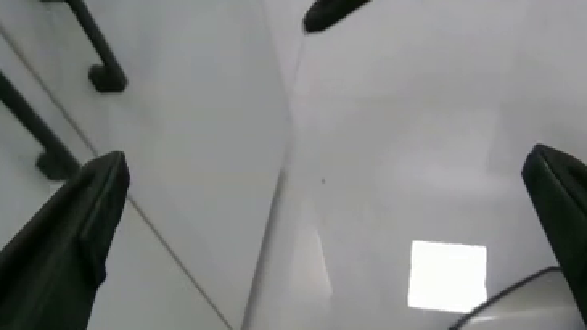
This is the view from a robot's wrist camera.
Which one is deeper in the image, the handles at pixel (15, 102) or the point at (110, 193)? handles at pixel (15, 102)
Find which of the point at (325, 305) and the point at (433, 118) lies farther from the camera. point at (433, 118)
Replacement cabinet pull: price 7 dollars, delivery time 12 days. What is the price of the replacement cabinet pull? 7 dollars
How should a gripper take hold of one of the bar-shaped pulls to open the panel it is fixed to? Close the fingers around the middle of the bar and pull gently, straight out from the panel.
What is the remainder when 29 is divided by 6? The remainder is 5, because 6 times 4 is 24.
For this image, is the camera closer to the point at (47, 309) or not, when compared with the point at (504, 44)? yes
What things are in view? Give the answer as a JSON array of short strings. ["pale panels", "dark bar handles", "shiny pale surface", "bright white square patch", "thin dark curved line", "dark gripper parts"]
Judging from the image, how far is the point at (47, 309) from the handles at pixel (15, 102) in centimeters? 24.8
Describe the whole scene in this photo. A tilted close-up view shows pale, smooth panels with dark bar handles on the left, next to a shiny pale surface. A bright white square patch shows at the lower right, near a thin dark curved line. Dark gripper parts poke in at the edges.
